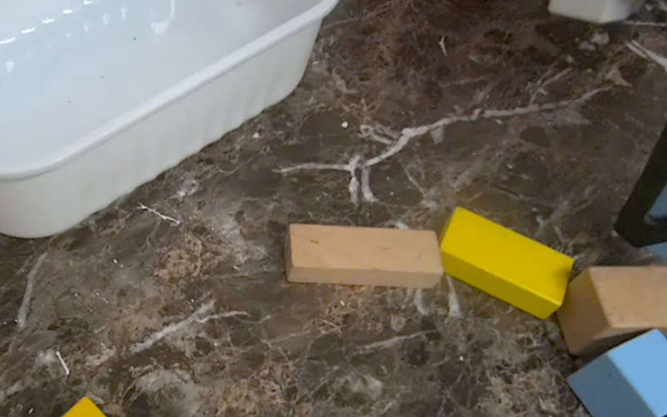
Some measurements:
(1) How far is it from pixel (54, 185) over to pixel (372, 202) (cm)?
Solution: 17.4 centimeters
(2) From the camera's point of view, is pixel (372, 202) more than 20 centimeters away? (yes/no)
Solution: yes
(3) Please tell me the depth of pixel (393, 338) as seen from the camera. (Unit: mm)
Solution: 286 millimeters
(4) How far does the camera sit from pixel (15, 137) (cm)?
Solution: 29.3 centimeters
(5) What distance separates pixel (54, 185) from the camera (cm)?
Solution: 23.0 centimeters
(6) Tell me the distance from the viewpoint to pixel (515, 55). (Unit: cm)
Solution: 43.6 centimeters
